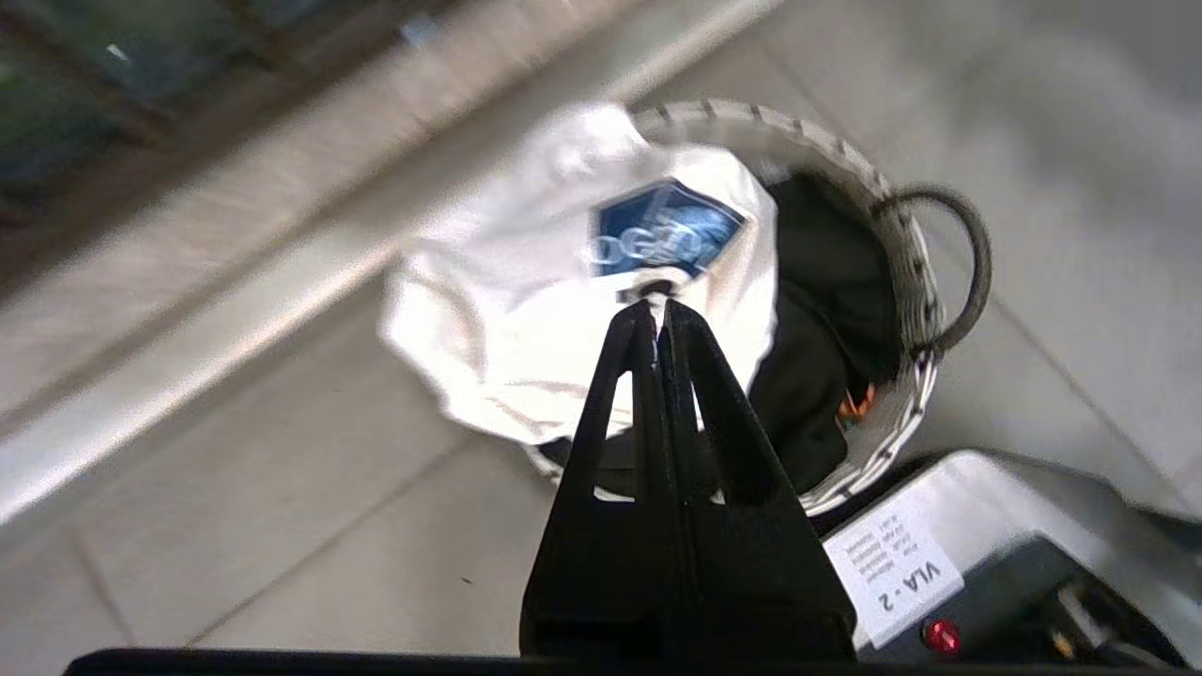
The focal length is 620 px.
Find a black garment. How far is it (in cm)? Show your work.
Location: (837, 341)
Edges: (814, 484), (841, 190)
Size in the image = sqrt((841 - 814)^2 + (484 - 190)^2) = 295 px
Actual size ≈ 25.5 cm
Distance from the camera = focal length * actual size / size in the image = 620 * 25.5 / 295 = 53.6 cm
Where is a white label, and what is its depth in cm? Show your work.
Location: (895, 569)
Edges: (854, 522), (921, 615)
Size in the image = sqrt((921 - 854)^2 + (615 - 522)^2) = 115 px
Actual size ≈ 9.7 cm
Distance from the camera = focal length * actual size / size in the image = 620 * 9.7 / 115 = 52.3 cm
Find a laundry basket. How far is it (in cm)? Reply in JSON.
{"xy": [782, 144], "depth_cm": 54.6}
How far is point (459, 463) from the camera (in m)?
0.81
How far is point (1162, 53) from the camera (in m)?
0.92
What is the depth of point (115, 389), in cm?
60.4
